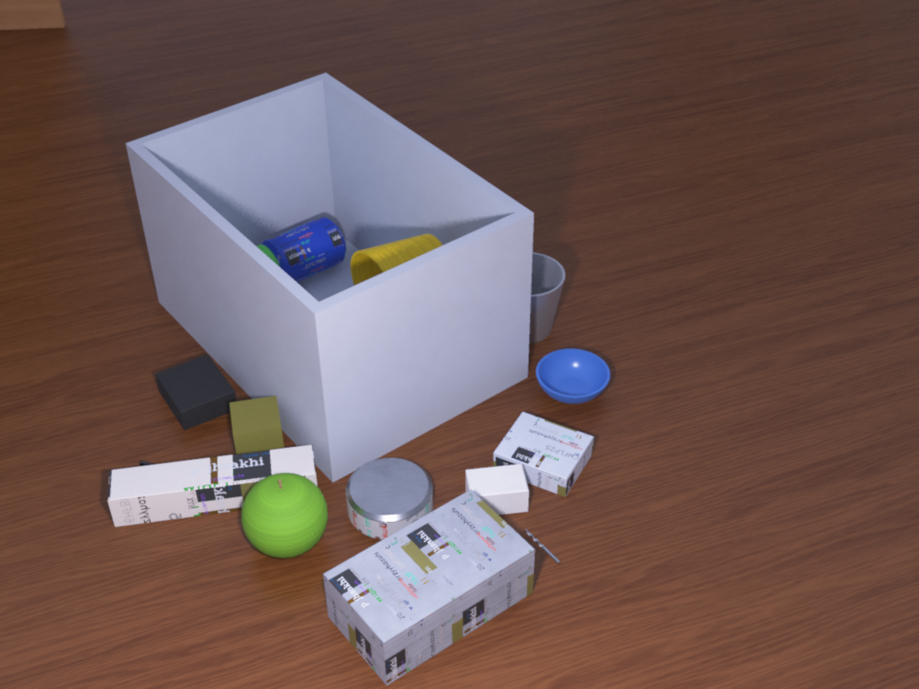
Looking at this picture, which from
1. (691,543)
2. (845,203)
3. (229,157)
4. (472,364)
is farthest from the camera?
(845,203)

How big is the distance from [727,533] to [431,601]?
31.9 centimetres

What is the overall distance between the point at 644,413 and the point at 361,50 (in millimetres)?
929

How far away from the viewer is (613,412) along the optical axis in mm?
1326

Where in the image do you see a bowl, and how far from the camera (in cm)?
(573,375), 136.6 cm

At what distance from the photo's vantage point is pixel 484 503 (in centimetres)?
114.2

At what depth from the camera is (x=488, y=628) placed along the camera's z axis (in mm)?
1109

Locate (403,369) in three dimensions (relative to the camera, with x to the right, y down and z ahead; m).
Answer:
(-0.056, 0.025, 1.227)

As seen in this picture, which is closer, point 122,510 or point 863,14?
point 122,510

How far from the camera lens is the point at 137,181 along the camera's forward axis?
135.8 cm

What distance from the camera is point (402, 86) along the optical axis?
1.887m

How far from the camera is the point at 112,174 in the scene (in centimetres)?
170.1

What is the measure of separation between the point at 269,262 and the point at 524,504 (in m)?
0.341

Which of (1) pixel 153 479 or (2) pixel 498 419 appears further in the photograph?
(2) pixel 498 419

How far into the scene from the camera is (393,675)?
1.060 metres

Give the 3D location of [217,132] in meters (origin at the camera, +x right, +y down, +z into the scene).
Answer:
(-0.275, -0.240, 1.391)

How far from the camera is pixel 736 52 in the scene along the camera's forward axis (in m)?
1.967

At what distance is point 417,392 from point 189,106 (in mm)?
801
